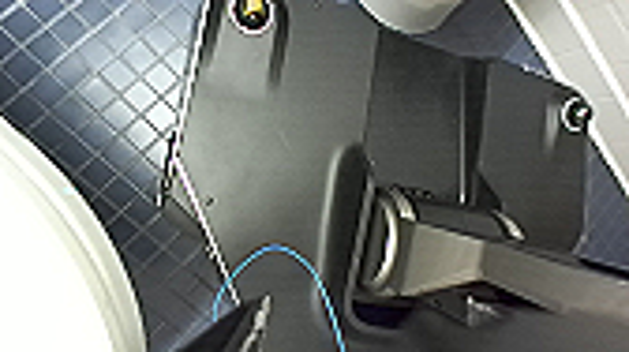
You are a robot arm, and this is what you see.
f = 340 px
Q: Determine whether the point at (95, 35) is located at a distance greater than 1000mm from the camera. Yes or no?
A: No.
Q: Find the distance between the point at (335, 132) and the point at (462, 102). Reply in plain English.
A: They're about 251mm apart.
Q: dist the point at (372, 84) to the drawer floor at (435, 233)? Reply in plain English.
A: I can't tell, because I don't see any drawer floor.
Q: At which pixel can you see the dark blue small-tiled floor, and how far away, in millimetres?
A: (84, 84), 573mm
